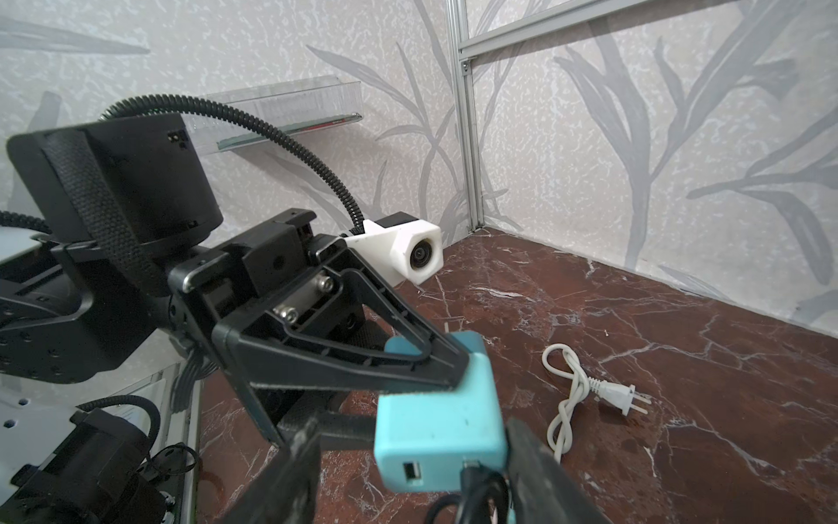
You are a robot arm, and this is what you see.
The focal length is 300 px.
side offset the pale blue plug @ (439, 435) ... 1 centimeter right
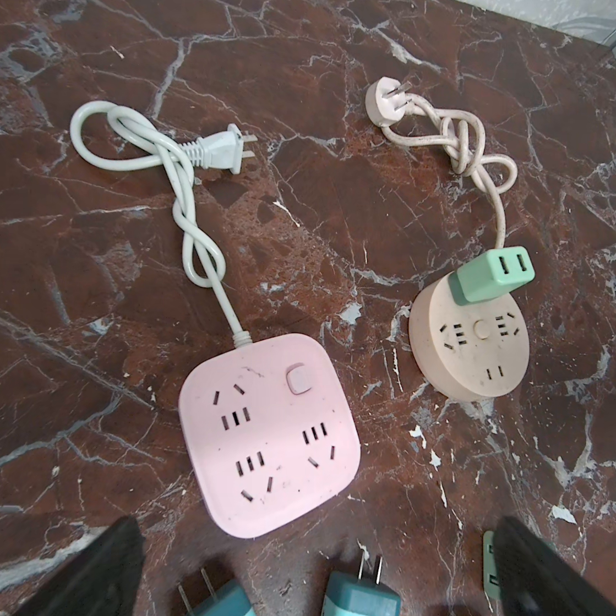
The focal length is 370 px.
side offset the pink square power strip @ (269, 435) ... 3 centimeters left
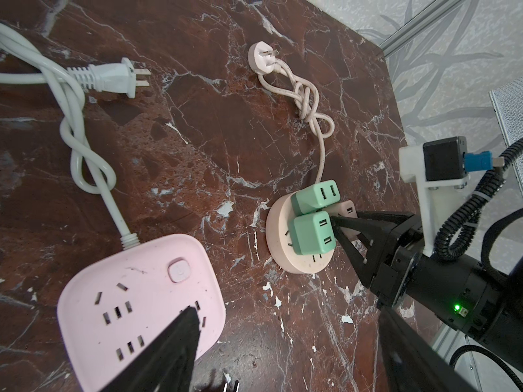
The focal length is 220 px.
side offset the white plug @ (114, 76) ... 15 centimeters left
